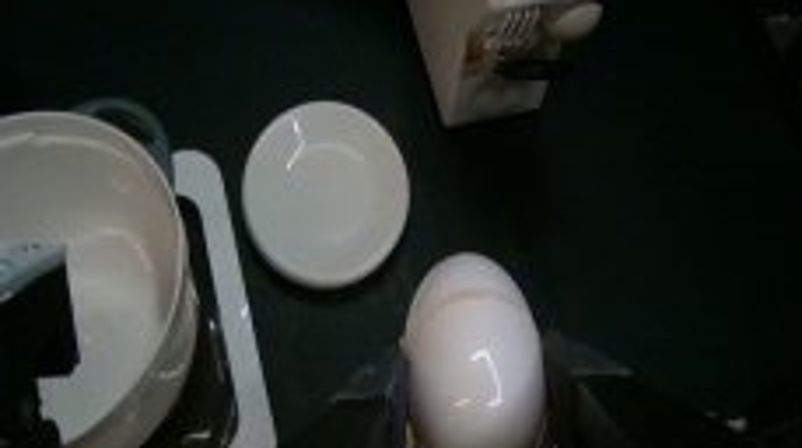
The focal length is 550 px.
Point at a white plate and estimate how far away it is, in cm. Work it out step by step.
Location: (323, 187)
Edges: (243, 194), (408, 194)
Span in pixels = 408 - 243 = 165 px
Actual span ≈ 10.2 cm
Distance = focal length * actual span / span in pixels = 550 * 10.2 / 165 = 34.0 cm
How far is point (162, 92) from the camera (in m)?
0.353
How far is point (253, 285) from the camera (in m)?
0.324
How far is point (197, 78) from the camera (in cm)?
36.3
